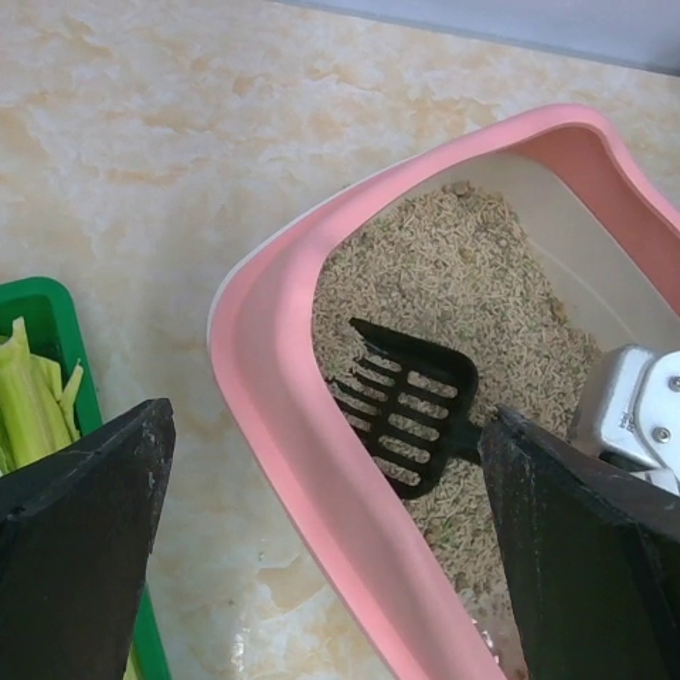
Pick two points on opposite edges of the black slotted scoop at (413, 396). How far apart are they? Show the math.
Real span ≈ 10.7 cm
Edge pixels: (365, 321), (452, 456)
Apparent span = √((452 − 365)² + (456 − 321)²) = 161 px
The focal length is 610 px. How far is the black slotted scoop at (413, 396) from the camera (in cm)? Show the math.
Distance = focal length × real span / apparent span = 610 × 10.7 / 161 = 40.5 cm
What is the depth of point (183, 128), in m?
0.465
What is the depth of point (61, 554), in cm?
8.8
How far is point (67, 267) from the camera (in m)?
0.418
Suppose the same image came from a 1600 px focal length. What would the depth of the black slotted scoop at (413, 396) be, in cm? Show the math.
Distance = focal length × real span / apparent span = 1600 × 10.7 / 161 = 106.3 cm
